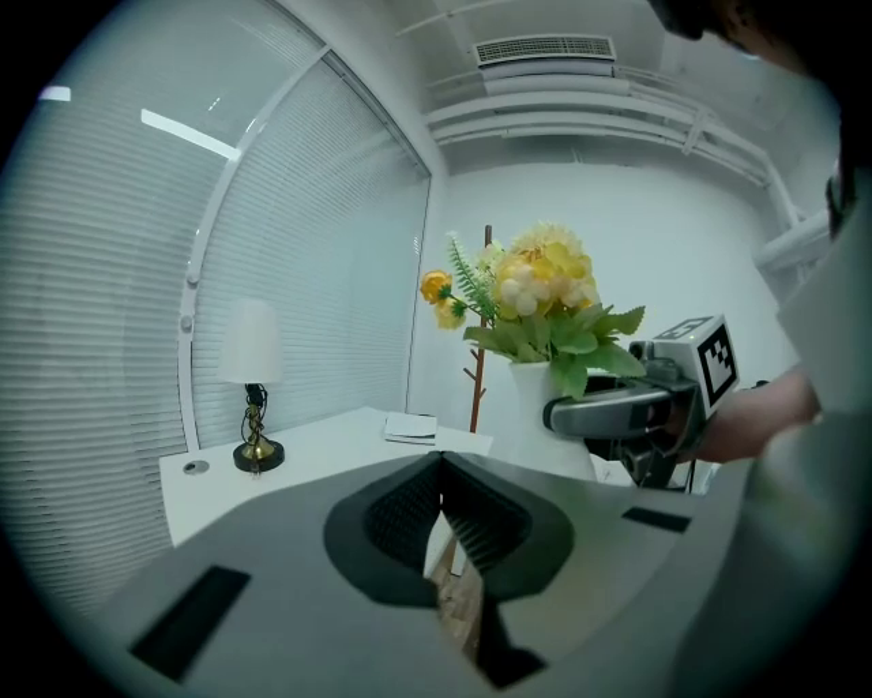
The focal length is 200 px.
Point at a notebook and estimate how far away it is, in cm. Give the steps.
Location: (401, 427)
Edge pixels: (386, 426), (435, 431)
Apparent size = √((435 - 386)² + (431 - 426)²) = 49 px
Physical size ≈ 15.3 cm
Distance from the camera = focal length · physical size / apparent size = 200 · 15.3 / 49 = 62.4 cm
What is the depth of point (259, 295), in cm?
47.9
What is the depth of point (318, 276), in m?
0.659
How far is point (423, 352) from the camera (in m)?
1.374
